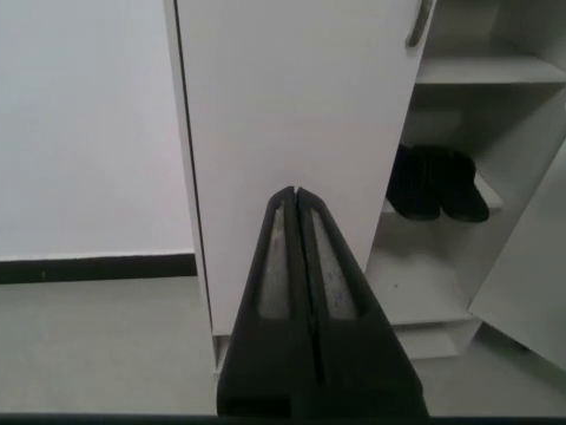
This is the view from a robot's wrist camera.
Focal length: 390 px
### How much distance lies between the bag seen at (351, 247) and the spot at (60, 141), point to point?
No bag in view

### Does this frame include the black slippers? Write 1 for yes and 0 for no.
1

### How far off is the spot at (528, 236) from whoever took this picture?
22.9 inches

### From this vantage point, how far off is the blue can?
Not in this picture

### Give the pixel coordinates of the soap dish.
Can't see any soap dish

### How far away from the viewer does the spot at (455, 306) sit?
29.0 inches

